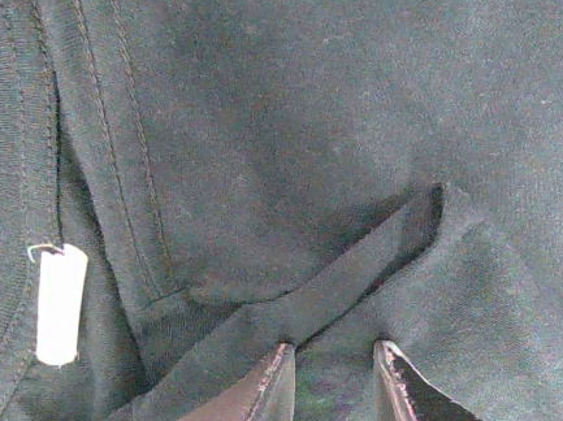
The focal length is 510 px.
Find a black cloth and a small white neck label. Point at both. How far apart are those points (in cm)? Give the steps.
Black cloth: pixel (476, 170), depth ≈ 13.4 cm
Small white neck label: pixel (60, 274), depth ≈ 13.0 cm
Difference in the image plane ≈ 11.2 cm
Depth difference = 13.4 − 13.0 = 0.4 cm
Distance = √(difference in the image plane² + depth difference²) = √(11.2² + 0.4²) = 11.2 cm
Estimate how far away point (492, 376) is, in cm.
15.0
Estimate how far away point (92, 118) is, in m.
0.120
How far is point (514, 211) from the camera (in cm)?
13.9
